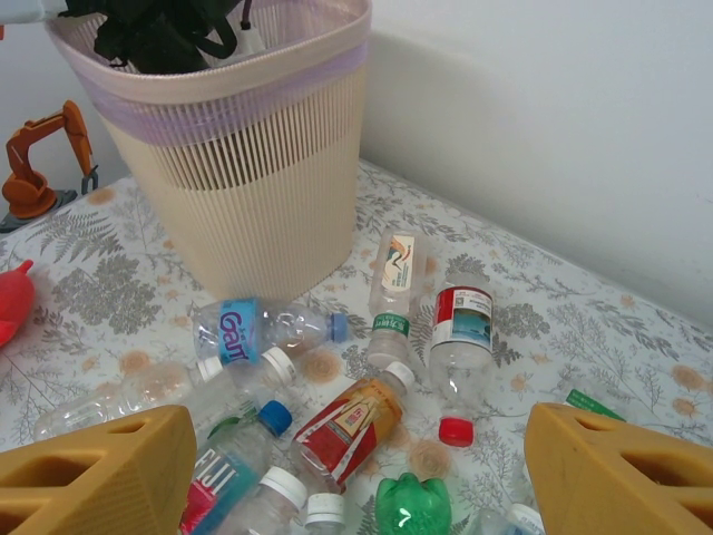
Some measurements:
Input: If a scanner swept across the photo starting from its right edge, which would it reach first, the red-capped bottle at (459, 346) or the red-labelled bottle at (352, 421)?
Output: The red-capped bottle
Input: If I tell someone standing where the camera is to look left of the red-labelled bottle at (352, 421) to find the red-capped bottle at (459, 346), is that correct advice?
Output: No
